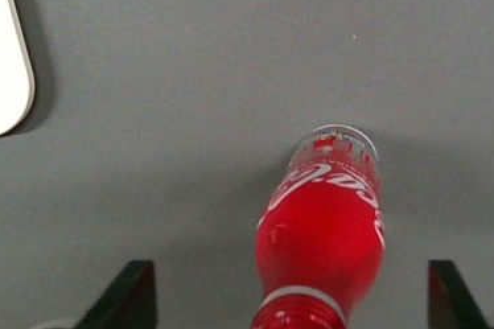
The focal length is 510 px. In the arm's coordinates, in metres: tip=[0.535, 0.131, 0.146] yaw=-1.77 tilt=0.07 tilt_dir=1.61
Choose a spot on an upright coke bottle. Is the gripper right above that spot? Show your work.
Upright coke bottle: pixel (322, 264)
Going straight down, the gripper lands at: (285, 273)
Gap right in the image ≈ 0.011 m
Gap up in the image ≈ -0.004 m
Image right, in the arm's axes = (cos(yaw), sin(yaw)) = (cos(-1.77), sin(-1.77)) = (-0.198, -0.980)
Image up, in the arm's axes = (-sin(yaw), cos(yaw)) = (0.980, -0.198)
Move = gap right · image right + gap up · image up = 0.011 · (-0.198, -0.980) + (-0.004) · (0.980, -0.198) = (-0.006, -0.010) m
Target = tip + move = (0.535, 0.131) + (-0.006, -0.010) = (0.529, 0.121) m
Length of the move = √((-0.006)² + (-0.010)²) = 0.012 m
Lined up (within 0.02 m)? 0.012 < 0.02, so yes
